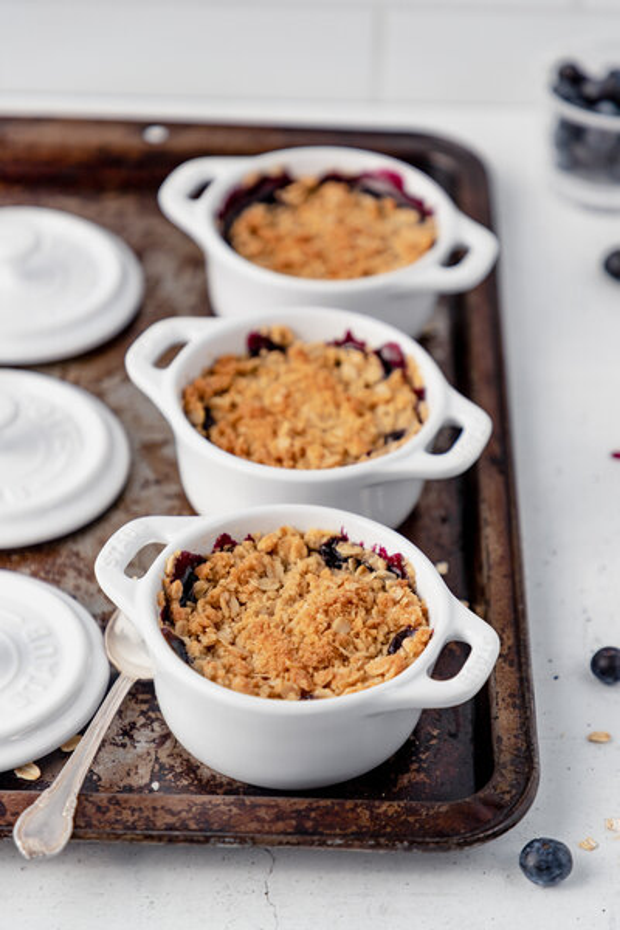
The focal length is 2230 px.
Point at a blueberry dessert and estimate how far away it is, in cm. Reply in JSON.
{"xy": [295, 614], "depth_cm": 77.1}
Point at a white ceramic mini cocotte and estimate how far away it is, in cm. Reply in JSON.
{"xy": [290, 723], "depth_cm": 72.4}
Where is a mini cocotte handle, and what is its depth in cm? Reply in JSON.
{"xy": [456, 684], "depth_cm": 72.5}
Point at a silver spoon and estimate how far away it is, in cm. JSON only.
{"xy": [68, 781], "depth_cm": 74.0}
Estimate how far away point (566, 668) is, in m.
0.83
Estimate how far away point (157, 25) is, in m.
1.13
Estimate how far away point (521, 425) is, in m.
0.95
